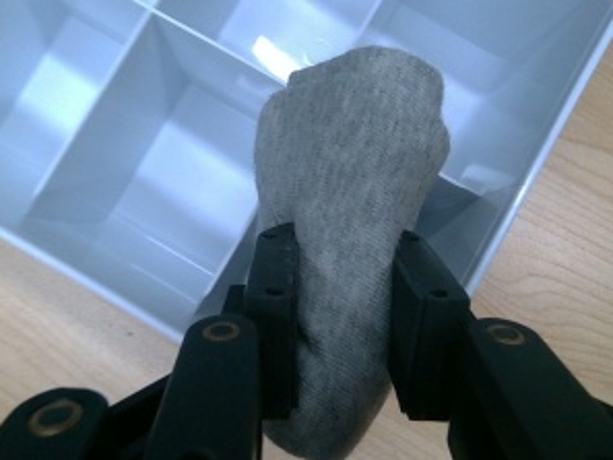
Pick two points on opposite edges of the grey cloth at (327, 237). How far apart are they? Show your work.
Real span ~ 7.9 cm
Endpoints: (276, 442), (375, 48)
Apparent span = sqrt((375 - 276)**2 + (442 - 48)**2) = 406 px
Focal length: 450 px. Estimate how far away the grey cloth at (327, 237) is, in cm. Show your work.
Distance from the camera = focal length * real span / apparent span = 450 * 7.9 / 406 = 8.8 cm
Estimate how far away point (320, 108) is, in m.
0.091
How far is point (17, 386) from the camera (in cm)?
19.3
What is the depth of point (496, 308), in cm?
19.6
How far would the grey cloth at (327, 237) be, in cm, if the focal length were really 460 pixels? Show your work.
Distance from the camera = focal length * real span / apparent span = 460 * 7.9 / 406 = 9.0 cm
